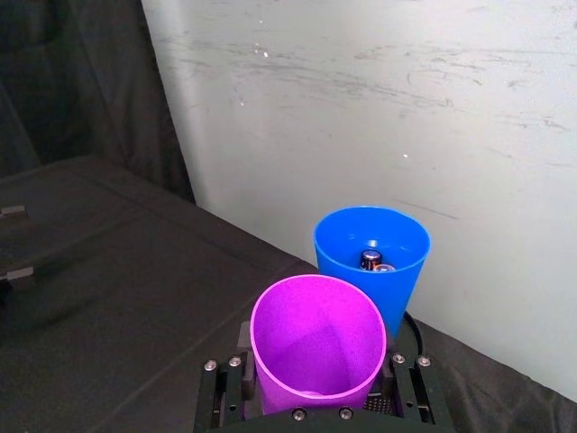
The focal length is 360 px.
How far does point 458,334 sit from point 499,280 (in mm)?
174

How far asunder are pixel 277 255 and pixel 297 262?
0.096 feet

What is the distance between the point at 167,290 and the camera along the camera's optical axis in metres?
0.417

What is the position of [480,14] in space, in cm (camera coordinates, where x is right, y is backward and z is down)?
(25.3, -46.2, -26.6)

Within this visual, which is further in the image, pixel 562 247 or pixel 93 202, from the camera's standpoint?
pixel 93 202

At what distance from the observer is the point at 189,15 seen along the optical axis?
0.814m

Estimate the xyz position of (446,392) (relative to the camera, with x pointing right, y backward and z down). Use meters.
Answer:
(0.133, -0.295, 0.147)

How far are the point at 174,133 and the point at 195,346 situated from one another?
0.711 meters

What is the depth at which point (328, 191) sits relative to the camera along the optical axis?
77.3 centimetres

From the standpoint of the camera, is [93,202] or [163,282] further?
[93,202]

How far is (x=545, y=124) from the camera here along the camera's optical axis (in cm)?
46.7

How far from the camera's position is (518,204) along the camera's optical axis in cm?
53.3

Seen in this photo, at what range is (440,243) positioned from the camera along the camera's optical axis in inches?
25.61

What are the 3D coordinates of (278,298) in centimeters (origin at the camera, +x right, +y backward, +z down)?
(-0.4, -15.3, 3.5)

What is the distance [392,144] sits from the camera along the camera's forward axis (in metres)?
0.626

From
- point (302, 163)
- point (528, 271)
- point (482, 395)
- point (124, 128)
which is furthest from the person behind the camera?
point (124, 128)

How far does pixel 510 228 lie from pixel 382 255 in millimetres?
438

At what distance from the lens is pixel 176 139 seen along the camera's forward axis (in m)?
0.941

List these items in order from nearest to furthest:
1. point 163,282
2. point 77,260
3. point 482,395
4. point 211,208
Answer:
point 482,395
point 163,282
point 77,260
point 211,208

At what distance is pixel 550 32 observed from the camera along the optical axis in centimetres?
42.6

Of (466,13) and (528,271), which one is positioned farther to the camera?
(528,271)

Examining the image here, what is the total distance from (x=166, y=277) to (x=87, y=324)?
97 mm

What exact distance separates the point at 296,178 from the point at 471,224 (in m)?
0.380
